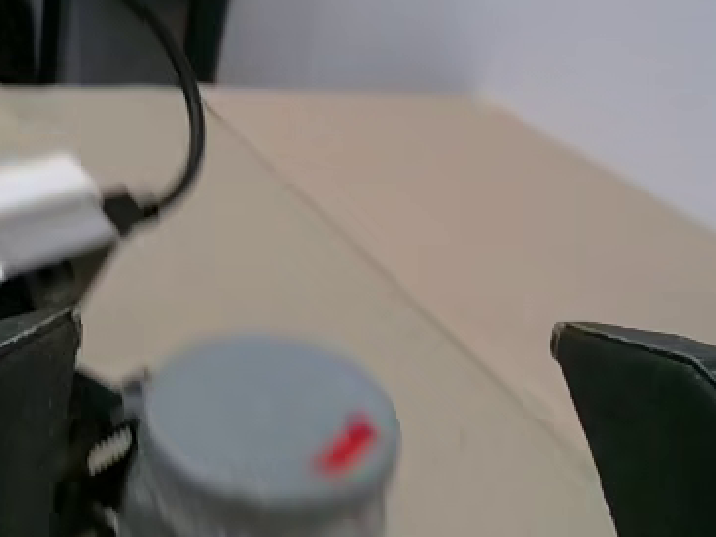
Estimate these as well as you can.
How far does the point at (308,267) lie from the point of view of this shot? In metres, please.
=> 0.505 m
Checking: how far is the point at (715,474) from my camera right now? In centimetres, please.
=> 7.7 cm
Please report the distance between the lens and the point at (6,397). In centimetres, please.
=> 7.2 cm
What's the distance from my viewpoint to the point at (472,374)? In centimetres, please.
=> 44.7 cm
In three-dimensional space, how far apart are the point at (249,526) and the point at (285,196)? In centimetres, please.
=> 46.3 cm
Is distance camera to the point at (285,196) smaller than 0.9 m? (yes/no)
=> yes
